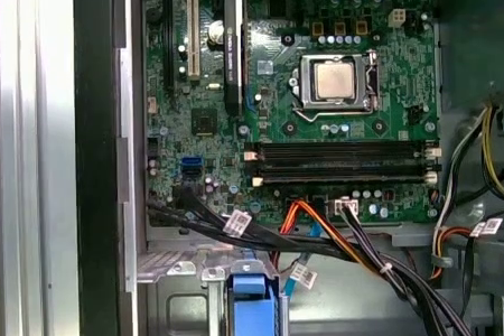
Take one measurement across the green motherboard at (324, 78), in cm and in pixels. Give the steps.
True size ≈ 24.1 cm
Edge pixels: (147, 80), (433, 77)
Size in the image = √((433 - 147)² + (80 - 77)²) = 286 px
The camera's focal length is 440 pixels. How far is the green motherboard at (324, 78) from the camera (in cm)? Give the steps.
Distance = focal length · true size / size in the image = 440 · 24.1 / 286 = 37.1 cm
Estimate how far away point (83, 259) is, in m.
0.21
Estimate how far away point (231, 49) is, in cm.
30.0
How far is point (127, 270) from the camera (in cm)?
21.7
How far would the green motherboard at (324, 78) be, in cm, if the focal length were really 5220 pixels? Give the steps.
Distance = focal length · true size / size in the image = 5220 · 24.1 / 286 = 439.9 cm
